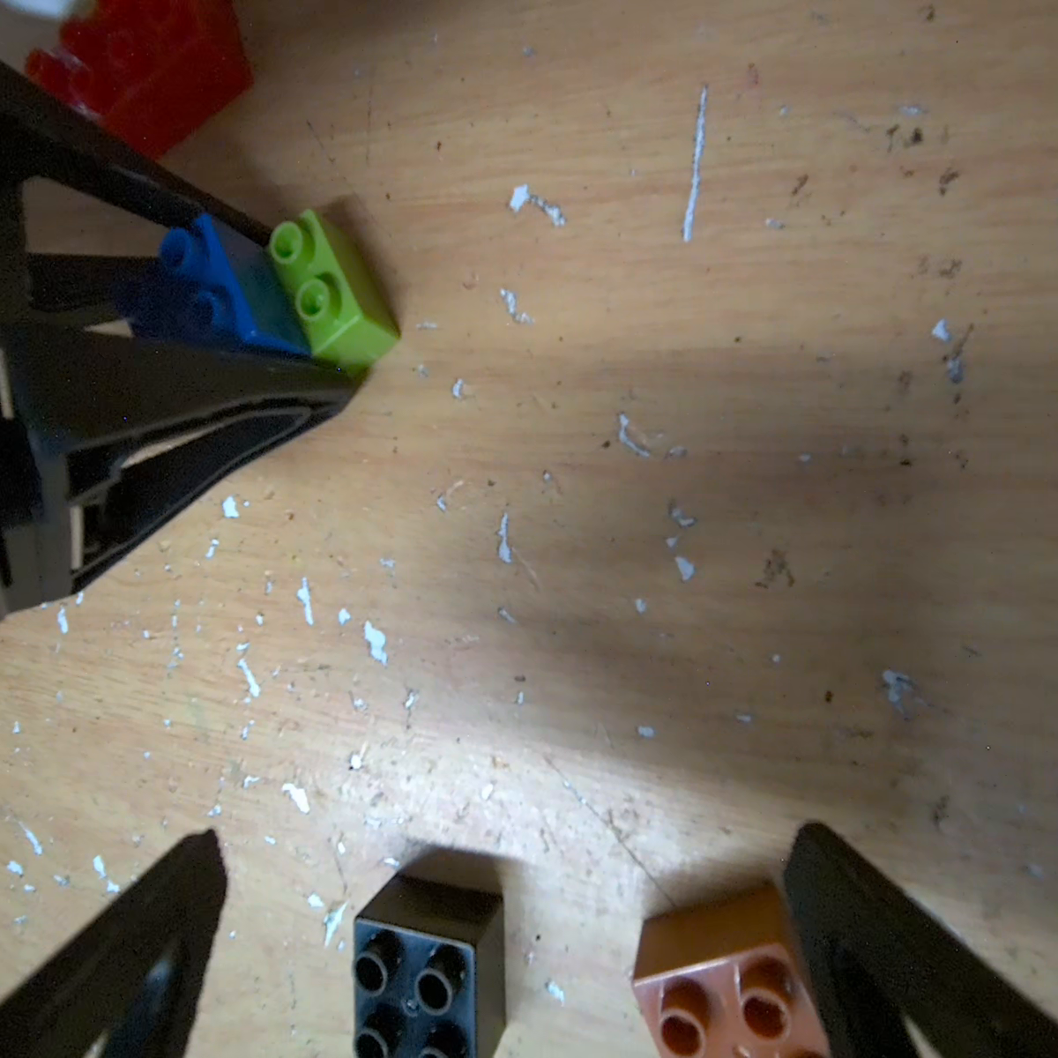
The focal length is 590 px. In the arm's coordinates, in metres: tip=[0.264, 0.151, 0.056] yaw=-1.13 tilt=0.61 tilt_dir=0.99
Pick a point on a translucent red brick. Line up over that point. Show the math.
Translucent red brick: pixel (156, 64)
Where the gripper would land: (563, 761)
Gap right in the picture ≈ -0.112 m
Gap up in the picture ≈ 0.173 m
Picture right, in the arm's axes = (cos(yaw), sin(yaw)) = (cos(-1.13), sin(-1.13)) = (0.427, -0.904)
Picture up, in the arm's axes = (-sin(yaw), cos(yaw)) = (0.904, 0.427)
Move = gap right × picture right + gap up × picture up = -0.112 × (0.427, -0.904) + 0.173 × (0.904, 0.427) = (0.109, 0.175) m
Goal = tip + move = (0.264, 0.151) + (0.109, 0.175) = (0.373, 0.326) m
Length of the move = √(0.109² + 0.175²) = 0.206 m
Lined up already (within 0.02 m)? 0.206 ≥ 0.02, so no
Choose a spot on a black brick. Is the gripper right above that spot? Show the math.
Black brick: pixel (425, 971)
Where the gripper would land: (563, 761)
Gap right in the picture ≈ -0.025 m
Gap up in the picture ≈ -0.039 m
Picture right, in the arm's axes = (cos(yaw), sin(yaw)) = (cos(-1.13), sin(-1.13)) = (0.427, -0.904)
Picture up, in the arm's axes = (-sin(yaw), cos(yaw)) = (0.904, 0.427)
Move = gap right × picture right + gap up × picture up = -0.025 × (0.427, -0.904) + (-0.039) × (0.904, 0.427) = (-0.046, 0.006) m
Goal = tip + move = (0.264, 0.151) + (-0.046, 0.006) = (0.218, 0.157) m
Length of the move = √((-0.046)² + 0.006²) = 0.046 m
Lined up (within 0.02 m)? 0.046 ≥ 0.02, so no
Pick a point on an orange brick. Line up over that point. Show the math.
Orange brick: pixel (723, 979)
Where the gripper would land: (563, 761)
Gap right in the picture ≈ 0.035 m
Gap up in the picture ≈ -0.030 m
Picture right, in the arm's axes = (cos(yaw), sin(yaw)) = (cos(-1.13), sin(-1.13)) = (0.427, -0.904)
Picture up, in the arm's axes = (-sin(yaw), cos(yaw)) = (0.904, 0.427)
Move = gap right × picture right + gap up × picture up = 0.035 × (0.427, -0.904) + (-0.030) × (0.904, 0.427) = (-0.012, -0.044) m
Goal = tip + move = (0.264, 0.151) + (-0.012, -0.044) = (0.252, 0.107) m
Length of the move = √((-0.012)² + (-0.044)²) = 0.046 m
Lined up already (within 0.02 m)? 0.046 ≥ 0.02, so no
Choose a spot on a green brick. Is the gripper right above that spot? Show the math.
Green brick: pixel (335, 294)
Where the gripper would land: (563, 761)
Gap right in the picture ≈ -0.051 m
Gap up in the picture ≈ 0.105 m
Picture right, in the arm's axes = (cos(yaw), sin(yaw)) = (cos(-1.13), sin(-1.13)) = (0.427, -0.904)
Picture up, in the arm's axes = (-sin(yaw), cos(yaw)) = (0.904, 0.427)
Move = gap right × picture right + gap up × picture up = -0.051 × (0.427, -0.904) + 0.105 × (0.904, 0.427) = (0.073, 0.091) m
Goal = tip + move = (0.264, 0.151) + (0.073, 0.091) = (0.337, 0.242) m
Length of the move = √(0.073² + 0.091²) = 0.117 m
Lined up (within 0.02 m)? 0.117 ≥ 0.02, so no
